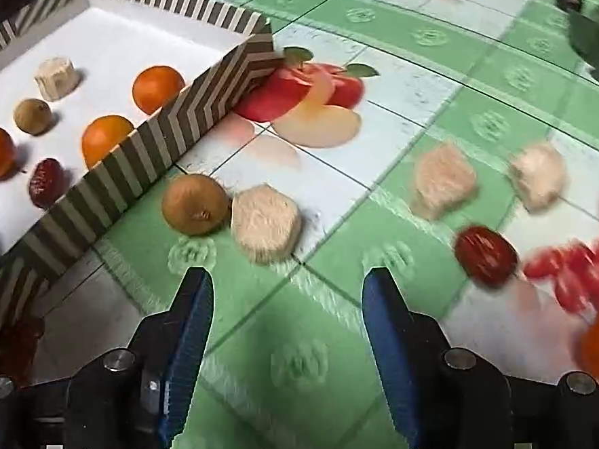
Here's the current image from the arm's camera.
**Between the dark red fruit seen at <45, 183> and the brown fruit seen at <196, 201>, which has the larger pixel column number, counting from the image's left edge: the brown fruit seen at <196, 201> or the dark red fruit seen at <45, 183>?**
the brown fruit

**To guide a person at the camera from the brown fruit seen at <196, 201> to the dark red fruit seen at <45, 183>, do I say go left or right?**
left

